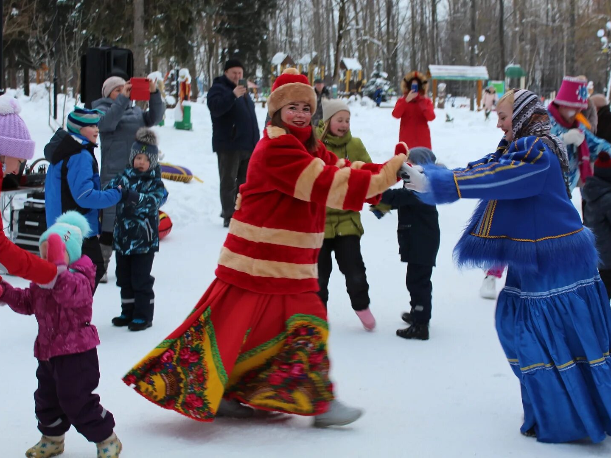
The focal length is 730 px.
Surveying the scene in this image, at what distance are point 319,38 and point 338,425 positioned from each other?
40907mm

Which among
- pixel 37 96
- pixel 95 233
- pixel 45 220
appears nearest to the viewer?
pixel 95 233

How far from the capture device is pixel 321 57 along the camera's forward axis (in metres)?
45.9

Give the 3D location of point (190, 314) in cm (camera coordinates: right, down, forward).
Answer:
(-59, 45, 377)

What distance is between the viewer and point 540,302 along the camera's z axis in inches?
144

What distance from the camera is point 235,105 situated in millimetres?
9096

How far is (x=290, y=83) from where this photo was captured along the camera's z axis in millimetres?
3716

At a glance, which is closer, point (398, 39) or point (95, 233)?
point (95, 233)

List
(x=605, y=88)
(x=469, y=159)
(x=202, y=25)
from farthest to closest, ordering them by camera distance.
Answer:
1. (x=605, y=88)
2. (x=202, y=25)
3. (x=469, y=159)

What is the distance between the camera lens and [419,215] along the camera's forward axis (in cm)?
551

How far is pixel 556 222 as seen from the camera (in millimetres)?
3630

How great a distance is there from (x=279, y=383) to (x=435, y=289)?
12.2 ft

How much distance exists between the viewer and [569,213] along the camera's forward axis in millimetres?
3668

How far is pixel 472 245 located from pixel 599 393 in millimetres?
940

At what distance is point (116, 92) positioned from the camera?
7.31 metres

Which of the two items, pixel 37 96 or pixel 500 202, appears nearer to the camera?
pixel 500 202

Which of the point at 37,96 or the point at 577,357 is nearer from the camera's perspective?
the point at 577,357

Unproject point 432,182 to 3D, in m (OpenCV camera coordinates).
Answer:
(0.61, -0.23, 3.51)

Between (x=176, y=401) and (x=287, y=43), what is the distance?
2148 inches

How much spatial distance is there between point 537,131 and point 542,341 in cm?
105

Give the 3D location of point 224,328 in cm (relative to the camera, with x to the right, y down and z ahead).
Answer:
(-41, 50, 368)

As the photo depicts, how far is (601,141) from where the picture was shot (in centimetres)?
560

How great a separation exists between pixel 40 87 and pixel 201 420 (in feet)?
88.3
